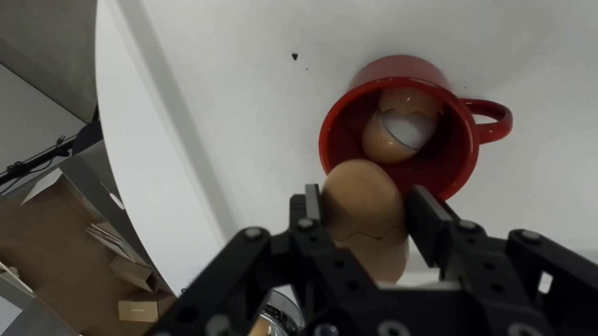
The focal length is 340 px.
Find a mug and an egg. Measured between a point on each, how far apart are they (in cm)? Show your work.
Mug: at (439, 169), depth ≈ 23.8 cm
Egg: at (402, 124), depth ≈ 23.5 cm
Difference in the image plane ≈ 4.1 cm
Depth difference = 23.8 - 23.5 = 0.3 cm
Total distance = √(difference in the image plane² + depth difference²) = √(4.1² + 0.3²) = 4.1 cm
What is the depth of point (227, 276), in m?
0.097
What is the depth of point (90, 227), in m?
0.762
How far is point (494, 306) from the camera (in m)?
0.080
